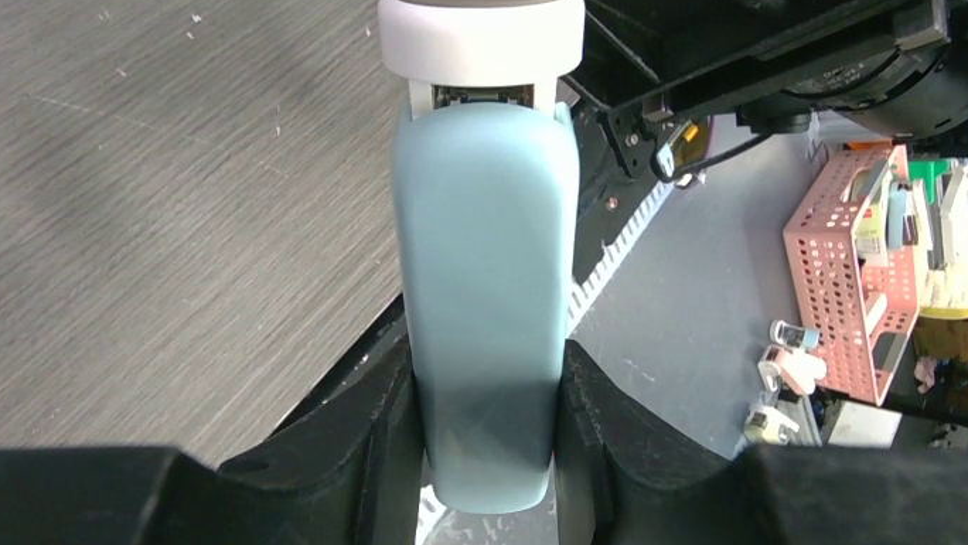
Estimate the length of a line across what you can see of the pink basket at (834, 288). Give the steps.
Real size ≈ 32.9 cm
Edge pixels: (841, 153), (861, 399)
Size in the image = √((861 - 841)² + (399 - 153)²) = 247 px
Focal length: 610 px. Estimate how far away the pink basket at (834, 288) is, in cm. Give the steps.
Distance from the camera = focal length × real size / size in the image = 610 × 32.9 / 247 = 81.3 cm
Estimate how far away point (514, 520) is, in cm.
45.3
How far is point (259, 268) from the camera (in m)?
0.307
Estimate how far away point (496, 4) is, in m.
0.077
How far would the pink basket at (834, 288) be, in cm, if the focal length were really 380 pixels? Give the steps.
Distance from the camera = focal length × real size / size in the image = 380 × 32.9 / 247 = 50.6 cm
